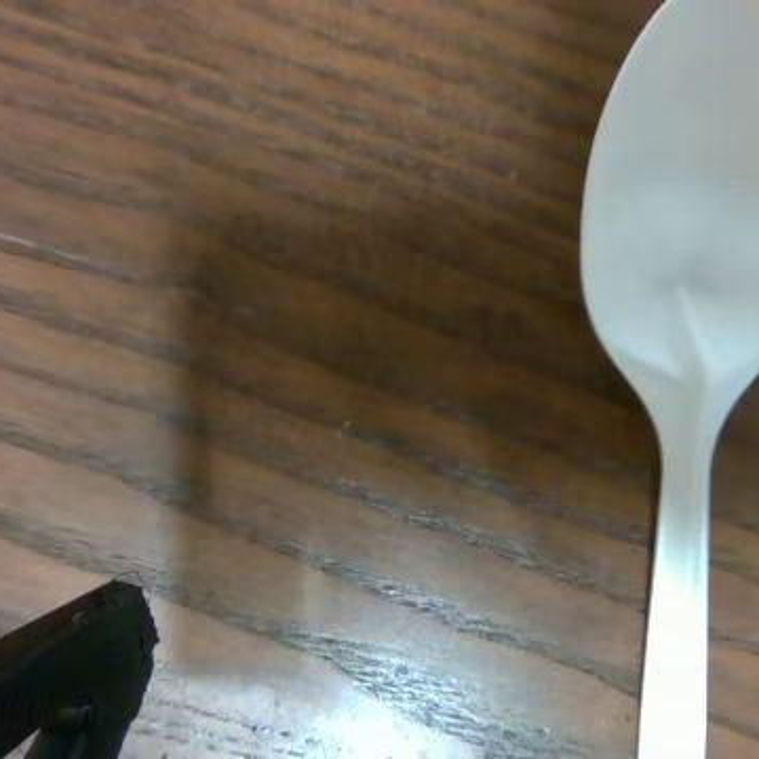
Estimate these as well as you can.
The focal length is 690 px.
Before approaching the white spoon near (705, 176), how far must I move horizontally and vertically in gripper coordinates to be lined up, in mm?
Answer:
37 millimeters right and 55 millimeters up
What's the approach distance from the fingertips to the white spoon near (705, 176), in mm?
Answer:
35 millimeters
